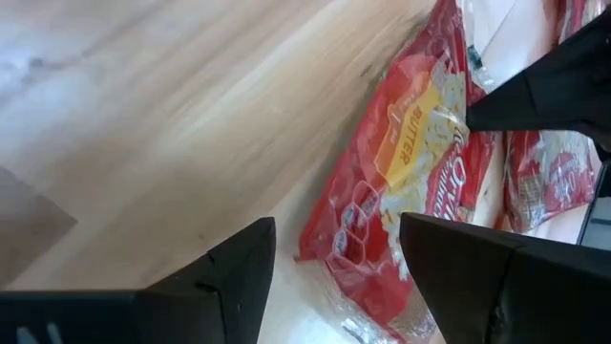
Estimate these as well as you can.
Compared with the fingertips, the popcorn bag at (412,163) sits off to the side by 4 cm right.
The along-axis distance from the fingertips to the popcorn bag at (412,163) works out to 5 cm.
